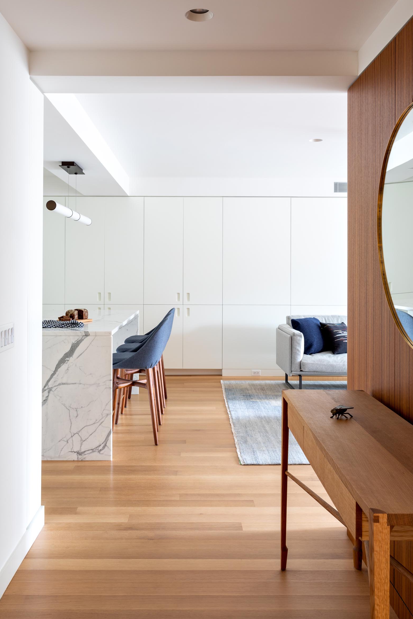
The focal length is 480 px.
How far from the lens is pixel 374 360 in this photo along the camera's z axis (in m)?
2.09

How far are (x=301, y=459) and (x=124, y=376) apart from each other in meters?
1.50

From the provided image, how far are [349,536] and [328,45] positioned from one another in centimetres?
232

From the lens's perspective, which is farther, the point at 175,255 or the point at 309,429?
the point at 175,255

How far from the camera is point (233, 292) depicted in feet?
20.3

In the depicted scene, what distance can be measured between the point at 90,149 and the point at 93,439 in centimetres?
219

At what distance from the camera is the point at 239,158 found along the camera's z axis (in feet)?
16.4

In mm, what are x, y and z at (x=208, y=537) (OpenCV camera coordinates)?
(8, 1107, 2351)

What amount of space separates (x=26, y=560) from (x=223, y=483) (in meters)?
1.22

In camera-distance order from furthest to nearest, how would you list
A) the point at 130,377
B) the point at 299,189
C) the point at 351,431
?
the point at 299,189 > the point at 130,377 > the point at 351,431

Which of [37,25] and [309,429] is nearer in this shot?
[309,429]

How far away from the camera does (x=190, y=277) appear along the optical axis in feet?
20.3

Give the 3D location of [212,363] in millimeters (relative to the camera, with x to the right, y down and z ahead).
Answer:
(81, 702, 6215)

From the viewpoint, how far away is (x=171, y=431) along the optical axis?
3944 mm

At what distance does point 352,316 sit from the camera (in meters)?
2.38

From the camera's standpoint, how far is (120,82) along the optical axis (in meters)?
2.31

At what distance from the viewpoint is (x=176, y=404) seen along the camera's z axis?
4.77 metres

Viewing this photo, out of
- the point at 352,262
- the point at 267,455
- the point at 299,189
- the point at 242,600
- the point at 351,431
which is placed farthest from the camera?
the point at 299,189

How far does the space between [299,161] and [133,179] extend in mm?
2132

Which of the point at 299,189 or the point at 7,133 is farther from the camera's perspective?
the point at 299,189

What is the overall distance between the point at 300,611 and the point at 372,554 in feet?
3.27

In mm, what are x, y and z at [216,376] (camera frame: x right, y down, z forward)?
(133, 867, 6219)

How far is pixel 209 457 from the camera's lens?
11.1 feet
